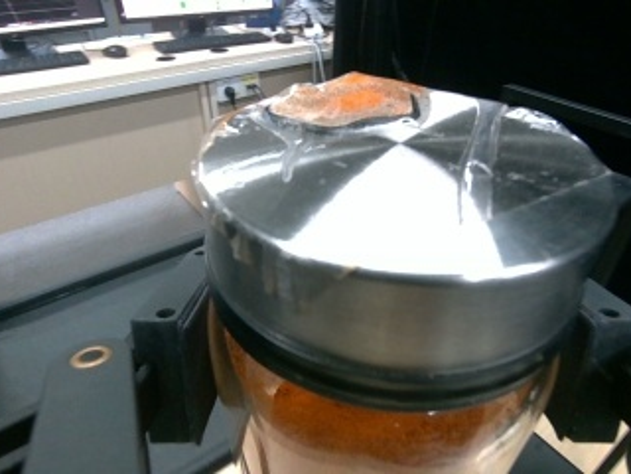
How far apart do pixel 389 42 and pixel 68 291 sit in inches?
43.84

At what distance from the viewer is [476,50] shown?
113.3 cm

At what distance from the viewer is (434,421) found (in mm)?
61

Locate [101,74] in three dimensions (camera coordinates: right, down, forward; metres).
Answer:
(-0.689, -0.525, 1.399)

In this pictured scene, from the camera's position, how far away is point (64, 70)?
1.427 meters

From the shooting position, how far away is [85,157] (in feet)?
4.649

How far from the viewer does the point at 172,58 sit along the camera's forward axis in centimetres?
155.4

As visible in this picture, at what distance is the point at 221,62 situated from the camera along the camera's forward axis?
1555 millimetres

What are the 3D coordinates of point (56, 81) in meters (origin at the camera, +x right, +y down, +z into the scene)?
(-0.792, -0.474, 1.329)

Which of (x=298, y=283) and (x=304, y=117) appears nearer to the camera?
(x=298, y=283)

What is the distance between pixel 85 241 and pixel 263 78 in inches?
34.96

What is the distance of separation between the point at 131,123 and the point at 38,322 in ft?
3.884

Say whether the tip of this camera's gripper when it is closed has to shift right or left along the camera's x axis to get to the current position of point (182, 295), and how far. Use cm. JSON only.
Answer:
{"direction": "left", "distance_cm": 3.8}

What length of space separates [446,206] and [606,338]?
41 millimetres

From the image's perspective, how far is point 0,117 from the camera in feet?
3.972

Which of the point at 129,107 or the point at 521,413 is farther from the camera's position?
the point at 129,107

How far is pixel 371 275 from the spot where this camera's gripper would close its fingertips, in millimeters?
64

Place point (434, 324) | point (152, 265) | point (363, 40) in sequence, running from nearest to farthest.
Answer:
point (434, 324) < point (152, 265) < point (363, 40)

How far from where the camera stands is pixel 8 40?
1.517m

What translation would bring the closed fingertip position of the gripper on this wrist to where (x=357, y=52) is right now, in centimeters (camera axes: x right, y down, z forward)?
(11.8, -57.2, 119.4)

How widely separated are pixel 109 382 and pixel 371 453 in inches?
1.57

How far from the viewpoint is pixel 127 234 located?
5.162 feet

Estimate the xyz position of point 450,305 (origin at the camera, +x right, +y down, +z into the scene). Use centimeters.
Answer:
(1.6, 0.8, 5.1)

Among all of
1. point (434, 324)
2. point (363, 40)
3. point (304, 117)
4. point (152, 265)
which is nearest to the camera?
point (434, 324)

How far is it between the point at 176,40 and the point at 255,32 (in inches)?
12.96

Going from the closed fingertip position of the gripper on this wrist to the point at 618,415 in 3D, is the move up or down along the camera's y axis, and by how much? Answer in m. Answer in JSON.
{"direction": "down", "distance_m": 0.023}
